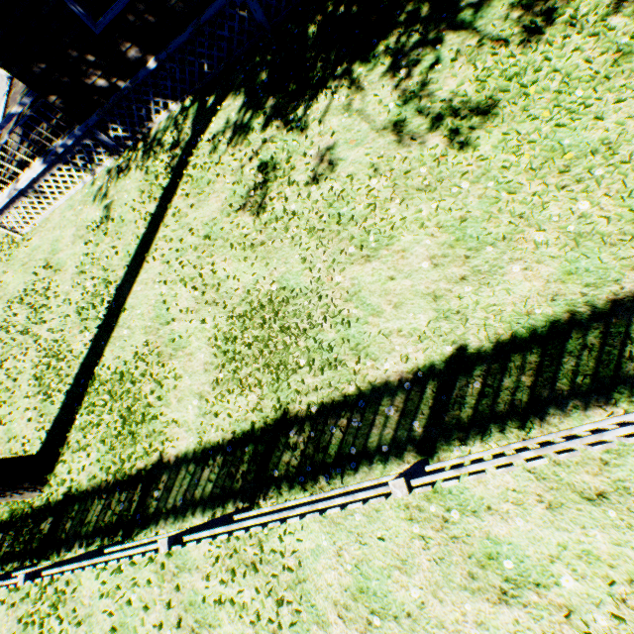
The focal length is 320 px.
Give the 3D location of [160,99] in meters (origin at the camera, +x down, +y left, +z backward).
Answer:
(-5.51, 3.96, -8.04)

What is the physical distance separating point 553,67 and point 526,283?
2982 mm

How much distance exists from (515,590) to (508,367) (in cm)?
211

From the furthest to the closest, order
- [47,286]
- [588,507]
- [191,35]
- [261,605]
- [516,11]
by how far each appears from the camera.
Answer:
[47,286]
[191,35]
[516,11]
[261,605]
[588,507]

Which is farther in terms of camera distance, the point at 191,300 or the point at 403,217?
the point at 191,300

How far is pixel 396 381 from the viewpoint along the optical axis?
13.1 ft

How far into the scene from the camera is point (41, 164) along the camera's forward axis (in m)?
8.50

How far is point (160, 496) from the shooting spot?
16.8 feet

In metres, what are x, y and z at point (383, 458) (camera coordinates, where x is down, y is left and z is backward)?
(1.70, -0.81, -3.82)

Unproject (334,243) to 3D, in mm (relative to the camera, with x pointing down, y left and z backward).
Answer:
(-1157, -272, -4969)

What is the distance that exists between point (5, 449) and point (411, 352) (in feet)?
31.6

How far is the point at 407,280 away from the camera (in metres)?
4.28

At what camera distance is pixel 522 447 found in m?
2.89

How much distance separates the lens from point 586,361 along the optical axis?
321 centimetres

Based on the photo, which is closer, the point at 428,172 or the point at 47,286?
the point at 428,172

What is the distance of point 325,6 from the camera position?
6.70m

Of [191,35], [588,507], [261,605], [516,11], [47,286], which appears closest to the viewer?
[588,507]

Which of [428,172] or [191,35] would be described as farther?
[191,35]

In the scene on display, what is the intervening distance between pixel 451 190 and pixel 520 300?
1777 millimetres

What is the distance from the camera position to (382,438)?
3.88 meters

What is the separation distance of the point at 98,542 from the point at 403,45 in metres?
9.97

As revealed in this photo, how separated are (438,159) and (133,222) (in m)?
6.99

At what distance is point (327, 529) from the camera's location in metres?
3.88
